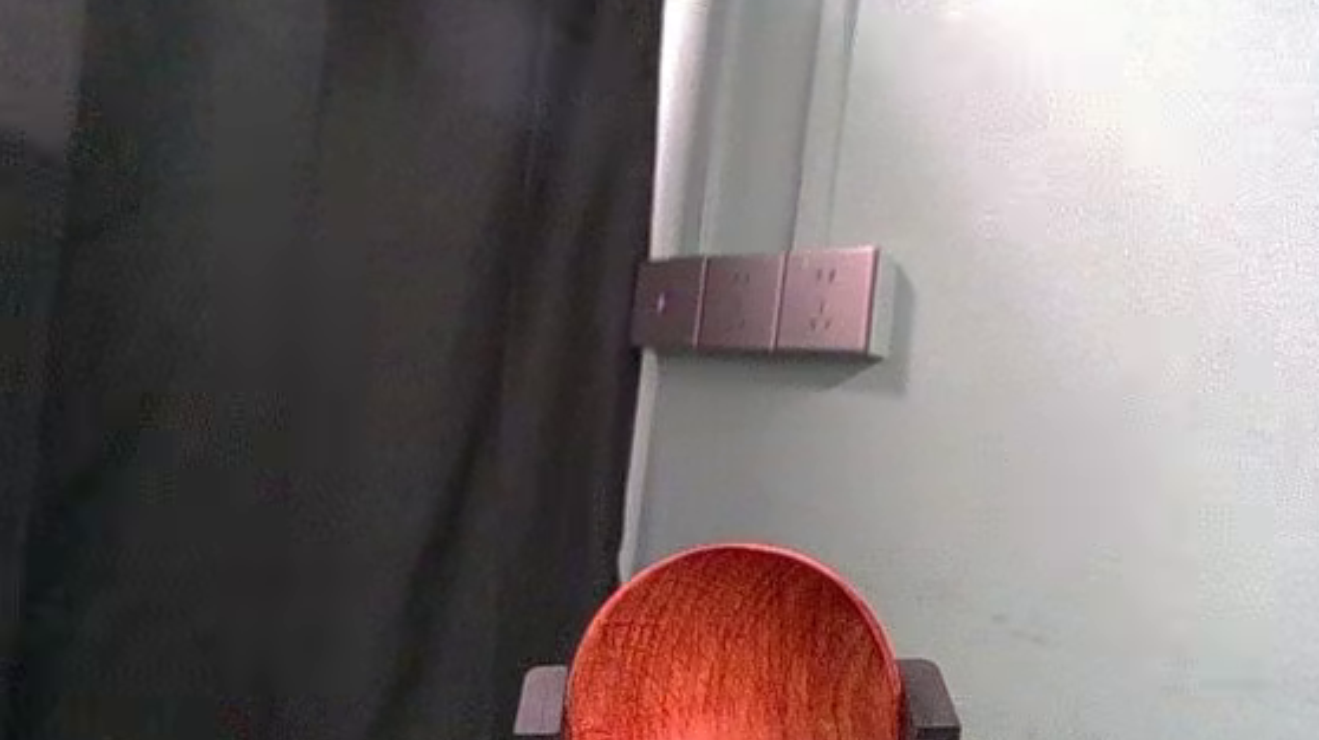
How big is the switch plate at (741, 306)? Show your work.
True span: about 8.6 cm
Edge pixels: (735, 350), (746, 256)
Span in the image = sqrt((746 - 735)^2 + (350 - 256)^2) = 95 px
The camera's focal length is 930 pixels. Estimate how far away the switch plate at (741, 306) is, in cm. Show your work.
Depth = focal length * true span / span in the image = 930 * 8.6 / 95 = 84.2 cm
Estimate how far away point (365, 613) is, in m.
0.82
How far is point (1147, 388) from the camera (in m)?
0.65
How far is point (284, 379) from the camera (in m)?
0.78
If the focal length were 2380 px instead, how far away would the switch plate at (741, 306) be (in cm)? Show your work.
Depth = focal length * true span / span in the image = 2380 * 8.6 / 95 = 215.5 cm
